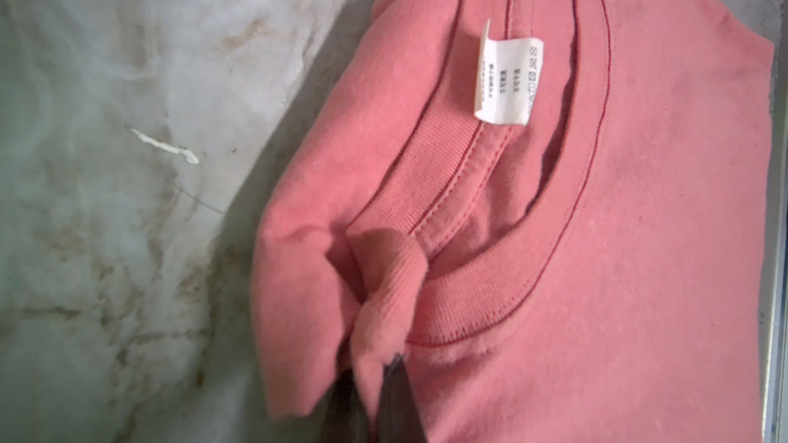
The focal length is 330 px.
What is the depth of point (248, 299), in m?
0.094
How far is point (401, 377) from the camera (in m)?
0.081
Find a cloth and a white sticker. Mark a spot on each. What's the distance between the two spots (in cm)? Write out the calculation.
Cloth: at (547, 258), depth ≈ 11.2 cm
White sticker: at (510, 60), depth ≈ 11.1 cm
Difference across the image ≈ 6.3 cm
Depth difference = 11.2 − 11.1 = 0.1 cm
Straight-line distance = √(difference across the image² + depth difference²) = √(6.3² + 0.1²) = 6.3 cm
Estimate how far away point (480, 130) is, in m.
0.110
